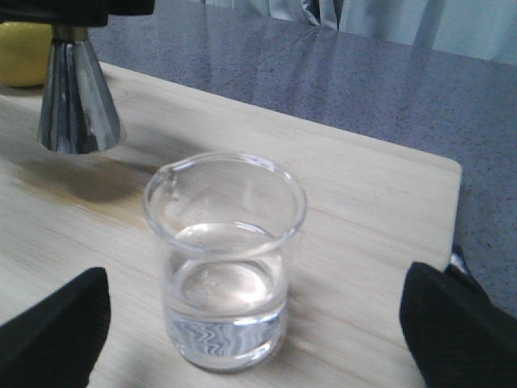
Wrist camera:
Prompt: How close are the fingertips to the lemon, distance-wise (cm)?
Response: 26.1 cm

